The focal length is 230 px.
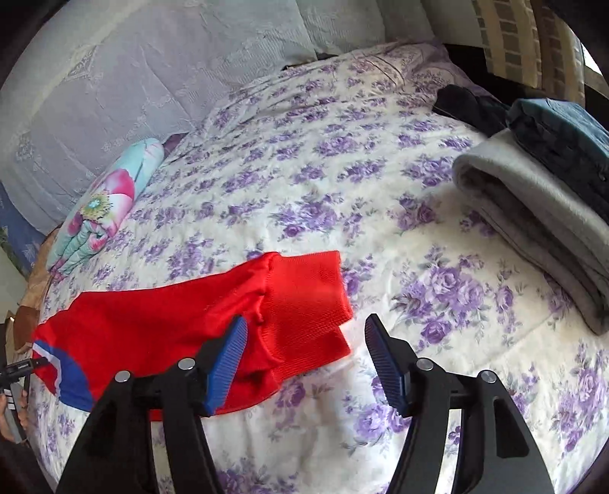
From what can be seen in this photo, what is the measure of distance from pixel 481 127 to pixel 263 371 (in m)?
0.456

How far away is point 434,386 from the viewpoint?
0.061 m

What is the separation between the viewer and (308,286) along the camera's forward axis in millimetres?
139

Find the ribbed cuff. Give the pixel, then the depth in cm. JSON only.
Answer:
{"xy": [305, 304], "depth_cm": 13.2}

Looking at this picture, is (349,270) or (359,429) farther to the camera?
(349,270)

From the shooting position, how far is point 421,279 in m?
0.159

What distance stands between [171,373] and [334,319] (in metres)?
0.089

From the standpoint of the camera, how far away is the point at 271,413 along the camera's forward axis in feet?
0.406

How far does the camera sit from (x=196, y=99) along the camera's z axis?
0.559 m

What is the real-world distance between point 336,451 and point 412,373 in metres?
0.076

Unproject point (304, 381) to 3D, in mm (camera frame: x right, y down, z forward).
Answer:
(-1, 78, 134)

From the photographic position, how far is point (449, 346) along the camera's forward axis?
0.398ft

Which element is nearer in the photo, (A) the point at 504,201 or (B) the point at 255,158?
(A) the point at 504,201

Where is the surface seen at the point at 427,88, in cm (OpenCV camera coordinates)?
(32.8, -46.2, 44.3)

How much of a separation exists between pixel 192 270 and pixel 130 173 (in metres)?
0.481

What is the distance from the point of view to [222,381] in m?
0.075

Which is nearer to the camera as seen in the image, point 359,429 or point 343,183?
point 359,429

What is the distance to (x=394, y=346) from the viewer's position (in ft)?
0.281
